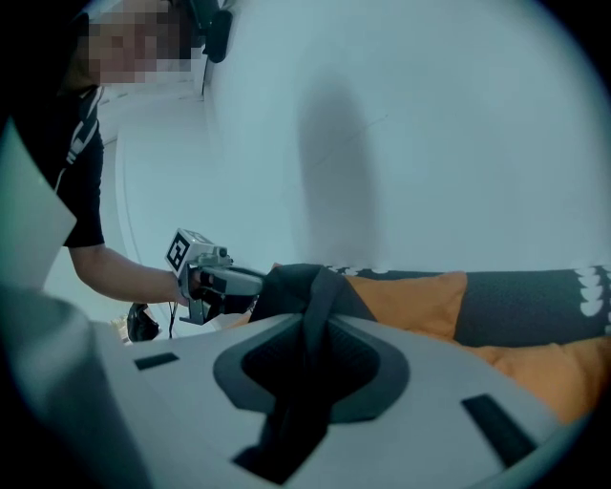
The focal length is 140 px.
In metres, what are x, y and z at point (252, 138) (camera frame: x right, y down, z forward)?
(-0.245, -0.462, 0.536)

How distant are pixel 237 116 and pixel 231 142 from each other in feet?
0.565

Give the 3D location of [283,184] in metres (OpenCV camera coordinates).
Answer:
(-0.085, -0.202, 0.475)

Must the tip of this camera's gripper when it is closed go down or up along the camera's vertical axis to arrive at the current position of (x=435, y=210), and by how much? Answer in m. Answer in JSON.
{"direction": "up", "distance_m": 0.106}

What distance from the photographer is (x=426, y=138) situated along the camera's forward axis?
6.04 inches

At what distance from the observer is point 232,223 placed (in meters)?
1.089

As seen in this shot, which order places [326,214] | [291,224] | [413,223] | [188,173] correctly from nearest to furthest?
1. [413,223]
2. [326,214]
3. [291,224]
4. [188,173]

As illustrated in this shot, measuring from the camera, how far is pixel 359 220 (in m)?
0.310

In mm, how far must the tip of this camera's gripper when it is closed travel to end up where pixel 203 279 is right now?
188

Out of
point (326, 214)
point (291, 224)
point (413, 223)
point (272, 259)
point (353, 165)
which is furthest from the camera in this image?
point (272, 259)

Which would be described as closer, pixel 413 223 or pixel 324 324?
pixel 324 324

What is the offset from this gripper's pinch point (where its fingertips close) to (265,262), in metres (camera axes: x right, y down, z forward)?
(-0.227, 0.052, 0.678)

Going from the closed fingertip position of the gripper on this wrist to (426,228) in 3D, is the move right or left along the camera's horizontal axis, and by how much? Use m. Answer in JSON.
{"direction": "right", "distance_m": 0.212}

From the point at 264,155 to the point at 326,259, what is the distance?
457 mm

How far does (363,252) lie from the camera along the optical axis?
33.2 cm

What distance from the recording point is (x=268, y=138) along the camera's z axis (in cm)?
45.2

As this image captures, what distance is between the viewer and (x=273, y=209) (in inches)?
22.33

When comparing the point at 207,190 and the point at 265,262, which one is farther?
the point at 207,190

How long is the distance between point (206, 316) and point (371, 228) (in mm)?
356

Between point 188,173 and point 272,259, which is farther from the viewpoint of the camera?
point 188,173

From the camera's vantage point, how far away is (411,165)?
0.618 feet

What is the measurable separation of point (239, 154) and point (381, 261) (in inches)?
33.19

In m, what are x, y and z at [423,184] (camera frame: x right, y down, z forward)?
(0.185, -0.094, 0.187)

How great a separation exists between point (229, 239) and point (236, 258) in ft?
0.567

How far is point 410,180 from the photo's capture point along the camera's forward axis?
20.1 centimetres

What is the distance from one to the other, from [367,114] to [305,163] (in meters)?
0.204

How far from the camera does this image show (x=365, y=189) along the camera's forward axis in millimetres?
271
